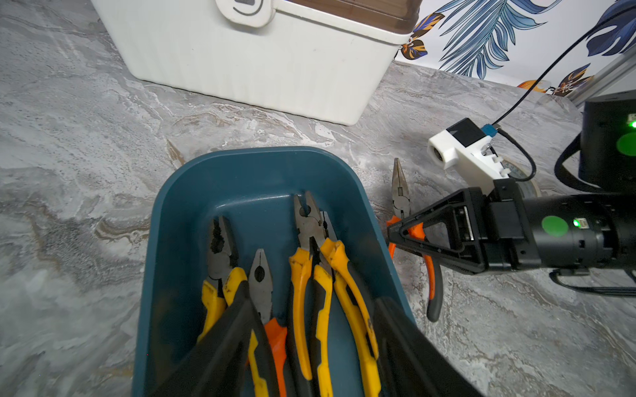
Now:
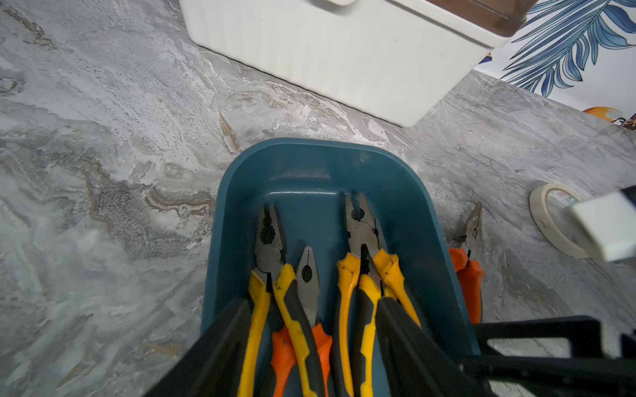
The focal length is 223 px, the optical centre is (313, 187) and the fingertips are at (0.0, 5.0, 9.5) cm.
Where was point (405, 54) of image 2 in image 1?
[327, 60]
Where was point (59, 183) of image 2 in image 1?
[4, 230]
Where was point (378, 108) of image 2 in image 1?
[320, 112]
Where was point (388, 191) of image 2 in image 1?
[330, 185]
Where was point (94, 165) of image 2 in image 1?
[39, 208]
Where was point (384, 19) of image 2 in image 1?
[300, 33]
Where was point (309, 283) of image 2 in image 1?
[262, 282]
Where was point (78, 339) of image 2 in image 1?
[30, 379]
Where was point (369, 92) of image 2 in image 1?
[307, 99]
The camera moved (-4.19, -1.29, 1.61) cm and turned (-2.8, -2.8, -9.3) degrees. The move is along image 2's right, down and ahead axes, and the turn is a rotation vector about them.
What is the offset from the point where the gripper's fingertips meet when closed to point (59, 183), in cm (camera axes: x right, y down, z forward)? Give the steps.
Match in image 1: (4, 230)
Lens distortion: small
Without the rotation = (4, 230) rotated by (2.8, 2.8, 9.3) degrees = (33, 170)
Disparity in x = 33 - 59 = -26 px
Pixels from centre = 33 - 313 = -280 px
Depth = (focal length * move right - pixels from centre * move ahead) / disparity = (223 * (-4.19) - (-280) * 1.61) / (-26) = (-934.37 - (-450.8)) / (-26) = -483.57 / (-26) = 18.6 cm
Right of the camera = (x - centre x) * depth / focal length = (59 - 313) * 18.6 / 223 = -21.2 cm
Down from the camera = (y - centre y) * depth / focal length = (183 - 187) * 18.6 / 223 = -0.3 cm
Offset = (right, down, depth) - fingertips = (-21.2, -0.3, 18.6) - (0.0, 5.0, 9.5) = (-21.2, -5.3, 9.1) cm
Between the fingers? no
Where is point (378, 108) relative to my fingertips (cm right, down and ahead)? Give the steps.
Match in image 1: (320, 112)
Lens distortion: small
Without the rotation = (320, 112) rotated by (2.8, 2.8, 9.3) degrees = (344, 102)
Disparity in x = 344 - 378 = -34 px
Pixels from centre = 344 - 313 = 31 px
Depth = (focal length * move right - pixels from centre * move ahead) / disparity = (223 * (-4.19) - 31 * 1.61) / (-34) = (-934.37 - 49.91) / (-34) = -984.28 / (-34) = 28.9 cm
Right of the camera: about 8.4 cm
Down from the camera: about -9.6 cm
Offset = (right, down, depth) - fingertips = (8.4, -9.6, 28.9) - (0.0, 5.0, 9.5) = (8.4, -14.6, 19.4) cm
Between the fingers? no
